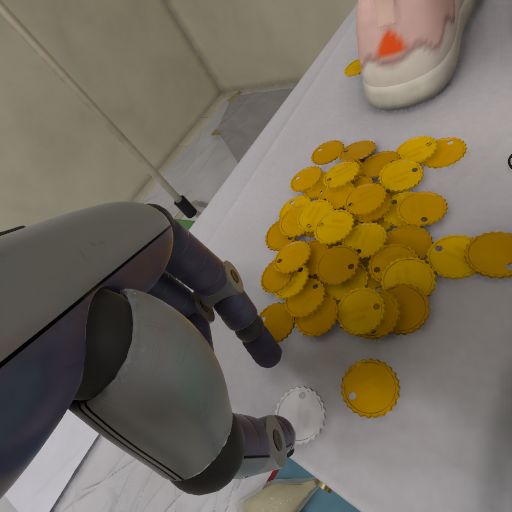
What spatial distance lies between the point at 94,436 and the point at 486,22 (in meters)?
1.302

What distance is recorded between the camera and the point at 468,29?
318mm

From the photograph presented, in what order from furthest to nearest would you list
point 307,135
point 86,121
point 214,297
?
point 86,121, point 307,135, point 214,297

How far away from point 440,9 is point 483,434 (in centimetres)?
27.5

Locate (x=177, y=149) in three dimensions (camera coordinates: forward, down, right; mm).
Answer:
(2071, -602, -444)

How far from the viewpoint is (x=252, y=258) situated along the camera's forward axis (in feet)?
0.934

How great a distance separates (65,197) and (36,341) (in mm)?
1902

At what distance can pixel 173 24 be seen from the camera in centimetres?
192.4

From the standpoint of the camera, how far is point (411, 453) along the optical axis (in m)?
0.162

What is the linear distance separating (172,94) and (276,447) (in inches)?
84.55

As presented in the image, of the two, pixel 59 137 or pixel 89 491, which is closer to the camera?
pixel 89 491

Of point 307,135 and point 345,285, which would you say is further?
point 307,135

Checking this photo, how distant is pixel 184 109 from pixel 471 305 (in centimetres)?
213.4

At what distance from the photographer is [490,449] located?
0.150 m

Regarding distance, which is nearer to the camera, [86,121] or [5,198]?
[5,198]

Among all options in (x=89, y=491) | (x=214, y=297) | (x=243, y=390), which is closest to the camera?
(x=214, y=297)

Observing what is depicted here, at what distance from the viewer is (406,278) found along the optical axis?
0.684ft

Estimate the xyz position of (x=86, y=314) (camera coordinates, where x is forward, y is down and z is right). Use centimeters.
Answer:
(7.3, 1.2, -3.4)

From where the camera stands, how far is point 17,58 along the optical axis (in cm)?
149.2

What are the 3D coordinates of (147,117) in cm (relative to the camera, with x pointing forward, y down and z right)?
(193.0, -72.9, -57.1)

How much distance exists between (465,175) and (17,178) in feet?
5.903

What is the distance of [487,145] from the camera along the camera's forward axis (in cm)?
23.8

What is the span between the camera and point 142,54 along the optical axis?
1.843 metres
